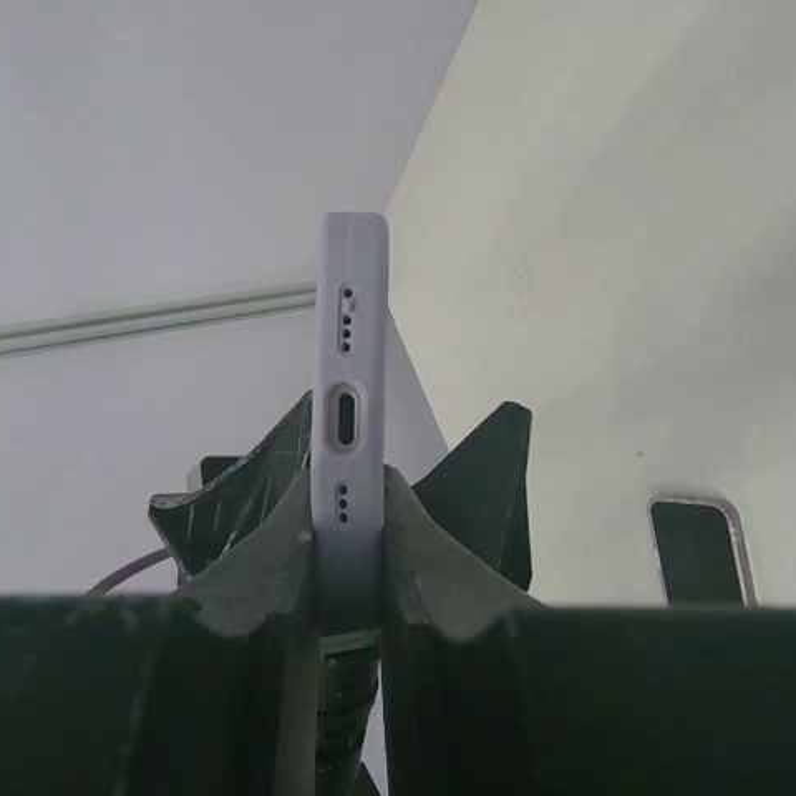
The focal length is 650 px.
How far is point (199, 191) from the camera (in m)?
0.705
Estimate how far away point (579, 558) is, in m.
0.627
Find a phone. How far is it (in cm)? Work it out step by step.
Pixel: (352, 281)
Opposite edges: (344, 631), (352, 213)
Size in the image = √((352 − 344)² + (631 − 213)²) = 418 px
True size ≈ 7.1 cm
Depth = focal length × true size ÷ size in the image = 650 × 7.1 ÷ 418 = 11.0 cm
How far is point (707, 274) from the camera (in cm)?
43.7
